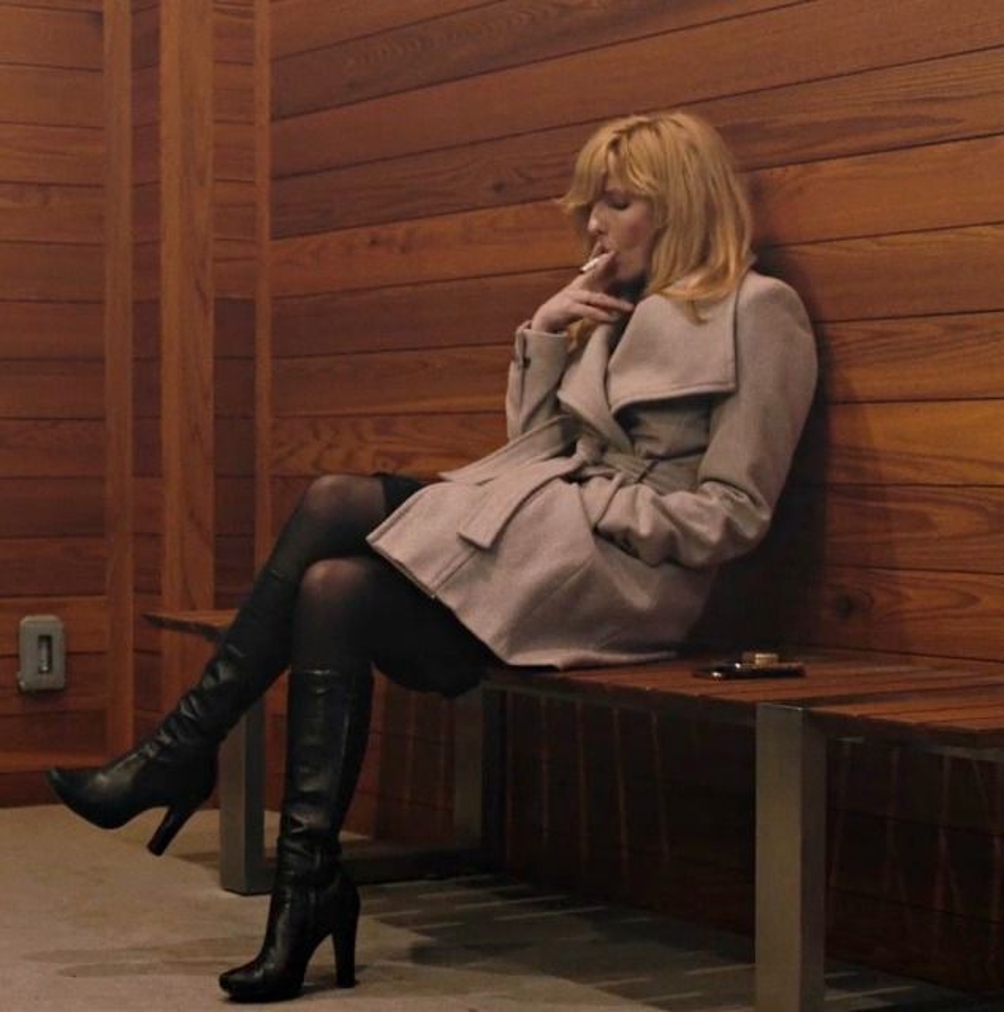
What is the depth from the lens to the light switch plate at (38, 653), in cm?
664.1
